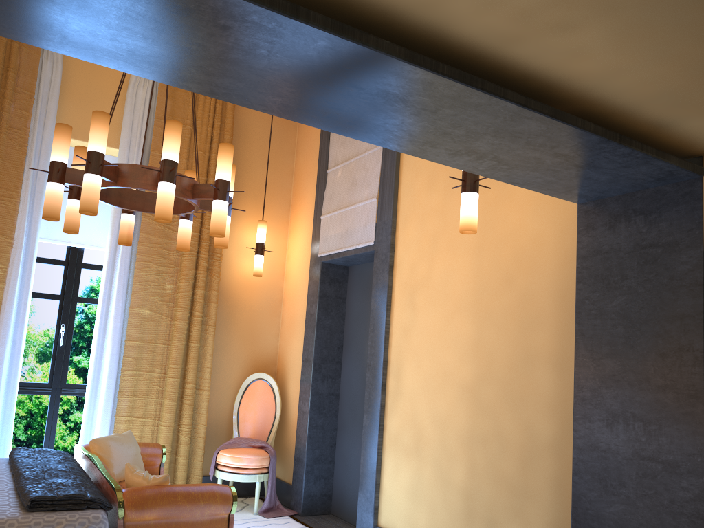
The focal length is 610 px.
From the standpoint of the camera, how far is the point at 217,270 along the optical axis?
5512 mm

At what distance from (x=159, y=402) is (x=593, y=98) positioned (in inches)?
172

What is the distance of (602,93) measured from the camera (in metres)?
1.93

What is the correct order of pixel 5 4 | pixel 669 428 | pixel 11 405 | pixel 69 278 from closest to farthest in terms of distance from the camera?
pixel 5 4, pixel 669 428, pixel 11 405, pixel 69 278

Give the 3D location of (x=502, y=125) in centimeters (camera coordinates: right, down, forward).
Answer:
(49, -50, 201)

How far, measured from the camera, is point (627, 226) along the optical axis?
2.61m

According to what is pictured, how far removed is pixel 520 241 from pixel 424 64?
6.43 ft

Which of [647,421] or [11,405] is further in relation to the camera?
[11,405]

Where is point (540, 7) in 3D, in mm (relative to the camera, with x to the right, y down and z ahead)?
(464, -662, 1500)

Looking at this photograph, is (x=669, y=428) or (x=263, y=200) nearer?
(x=669, y=428)

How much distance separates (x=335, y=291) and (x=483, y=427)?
227cm

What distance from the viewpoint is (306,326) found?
5.45m

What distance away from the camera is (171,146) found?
315cm

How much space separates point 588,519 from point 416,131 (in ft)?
5.85

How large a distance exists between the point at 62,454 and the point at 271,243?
279 centimetres

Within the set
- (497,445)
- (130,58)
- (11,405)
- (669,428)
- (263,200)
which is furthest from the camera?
(263,200)

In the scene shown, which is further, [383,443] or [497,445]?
[383,443]

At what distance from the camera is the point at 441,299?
3.95 m

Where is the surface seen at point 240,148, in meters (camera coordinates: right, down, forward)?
(-1.09, -1.25, 5.94)

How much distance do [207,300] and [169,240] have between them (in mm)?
633

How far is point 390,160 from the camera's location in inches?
182

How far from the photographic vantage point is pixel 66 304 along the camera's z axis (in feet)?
17.2

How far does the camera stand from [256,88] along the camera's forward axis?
186 centimetres
